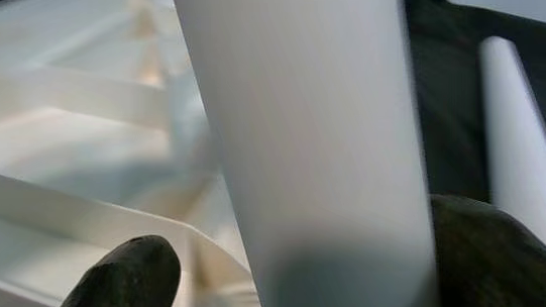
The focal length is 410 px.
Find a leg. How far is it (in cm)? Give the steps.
Pixel: (320, 199)
Opposite edges: (231, 200), (424, 169)
Size in pixels = sqrt((424 - 231)**2 + (200 - 169)**2) = 195 px
Physical size ~ 3.5 cm
Depth = focal length * physical size / size in pixels = 410 * 3.5 / 195 = 7.4 cm
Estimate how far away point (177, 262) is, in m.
0.094
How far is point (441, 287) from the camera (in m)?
0.076
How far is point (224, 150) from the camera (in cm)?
7.1
